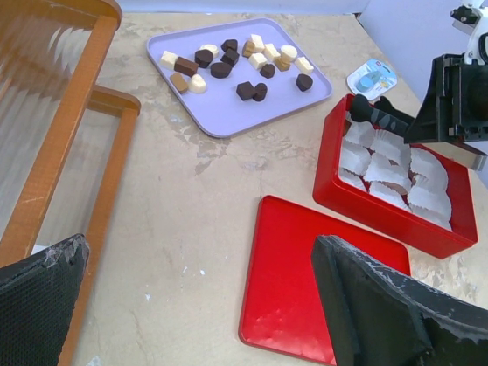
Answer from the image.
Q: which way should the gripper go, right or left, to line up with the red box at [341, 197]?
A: Right.
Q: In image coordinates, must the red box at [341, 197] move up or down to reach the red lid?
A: Down.
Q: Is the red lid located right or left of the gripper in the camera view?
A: Right.
